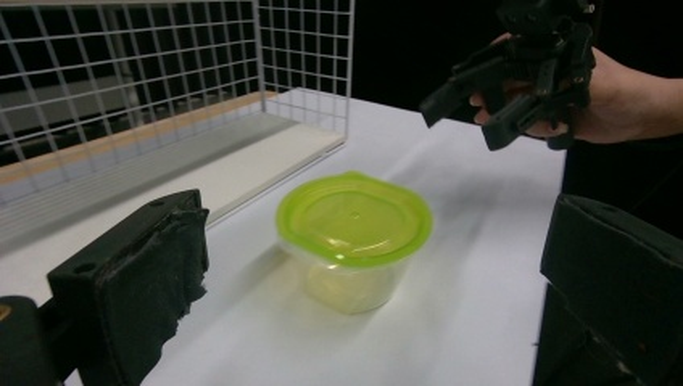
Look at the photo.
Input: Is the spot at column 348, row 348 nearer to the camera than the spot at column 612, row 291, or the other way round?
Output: the spot at column 612, row 291
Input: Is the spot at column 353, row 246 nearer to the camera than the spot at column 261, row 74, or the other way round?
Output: the spot at column 353, row 246
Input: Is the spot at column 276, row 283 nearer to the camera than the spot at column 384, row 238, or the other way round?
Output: the spot at column 384, row 238
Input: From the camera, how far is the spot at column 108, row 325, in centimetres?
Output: 5.8 centimeters
